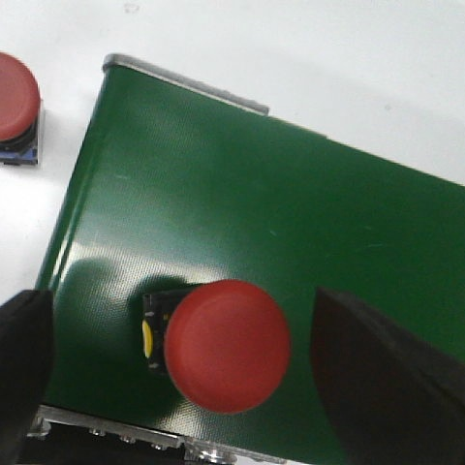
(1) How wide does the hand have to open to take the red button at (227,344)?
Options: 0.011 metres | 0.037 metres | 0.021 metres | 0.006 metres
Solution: 0.037 metres
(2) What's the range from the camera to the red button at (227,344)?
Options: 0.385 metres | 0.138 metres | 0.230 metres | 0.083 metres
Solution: 0.138 metres
